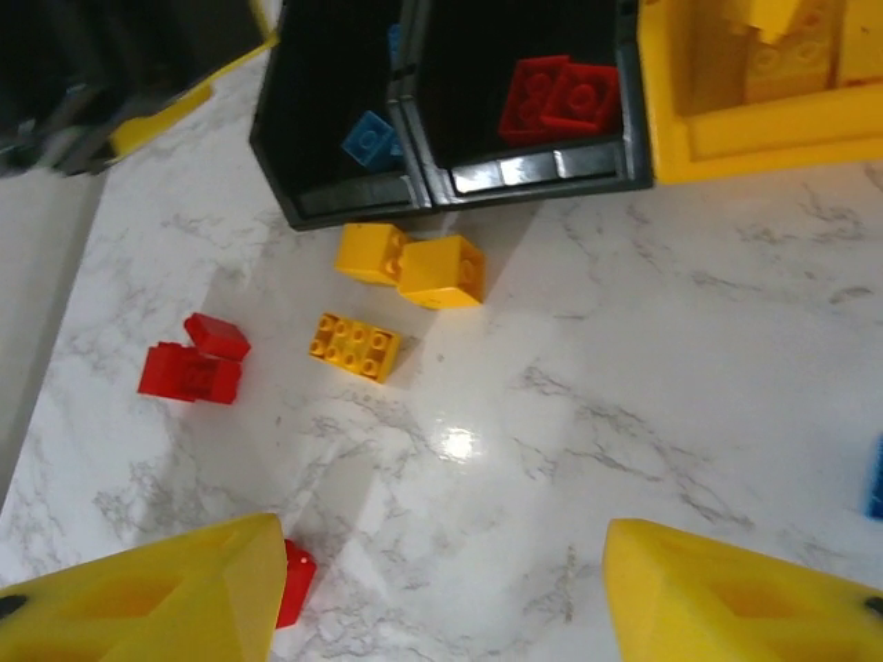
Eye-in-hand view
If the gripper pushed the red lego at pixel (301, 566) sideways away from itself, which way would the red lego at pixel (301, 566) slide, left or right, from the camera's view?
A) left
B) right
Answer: A
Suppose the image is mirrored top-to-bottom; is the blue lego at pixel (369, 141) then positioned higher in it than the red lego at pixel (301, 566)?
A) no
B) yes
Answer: A
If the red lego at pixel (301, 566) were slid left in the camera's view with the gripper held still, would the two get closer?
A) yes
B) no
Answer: B
